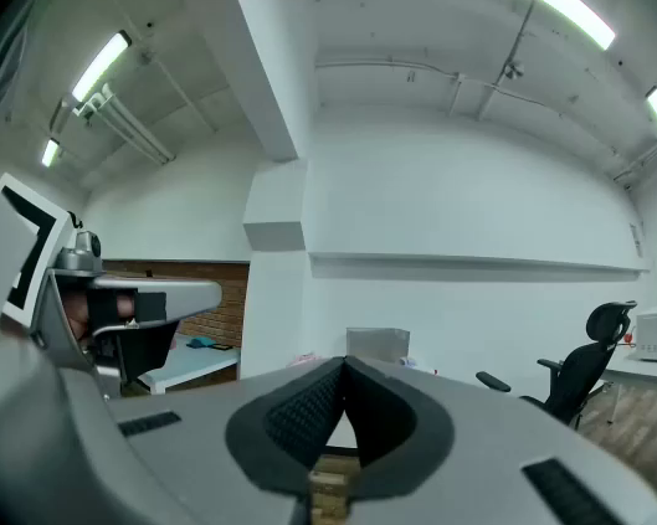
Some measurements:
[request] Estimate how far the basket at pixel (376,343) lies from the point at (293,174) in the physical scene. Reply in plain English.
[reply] About 117.6cm.
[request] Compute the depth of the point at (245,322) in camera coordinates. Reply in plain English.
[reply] Somewhere near 115.3cm.
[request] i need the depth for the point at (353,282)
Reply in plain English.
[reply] 129.0cm, roughly.
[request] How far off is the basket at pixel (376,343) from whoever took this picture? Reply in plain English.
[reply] The camera is 94.4cm from the basket at pixel (376,343).
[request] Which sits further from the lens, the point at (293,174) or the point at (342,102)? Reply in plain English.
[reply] the point at (342,102)
